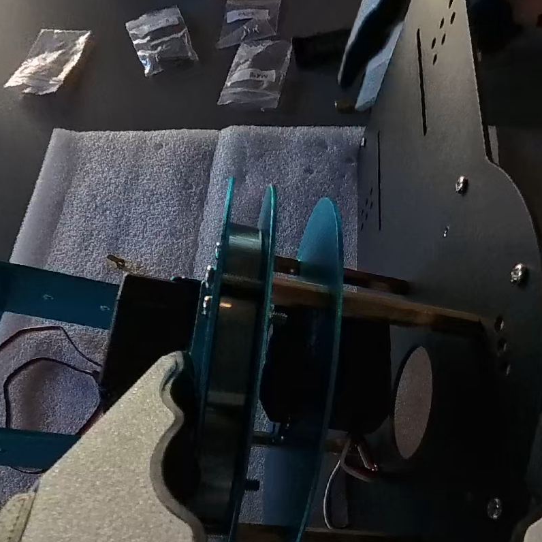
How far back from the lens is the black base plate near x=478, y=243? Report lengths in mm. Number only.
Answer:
152
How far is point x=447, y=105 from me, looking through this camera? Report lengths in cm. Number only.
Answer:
19.5
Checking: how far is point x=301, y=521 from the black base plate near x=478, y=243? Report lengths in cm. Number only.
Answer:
9.0
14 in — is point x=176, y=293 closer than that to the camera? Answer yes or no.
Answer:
Yes.
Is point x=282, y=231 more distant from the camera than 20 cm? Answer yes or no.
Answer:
Yes.
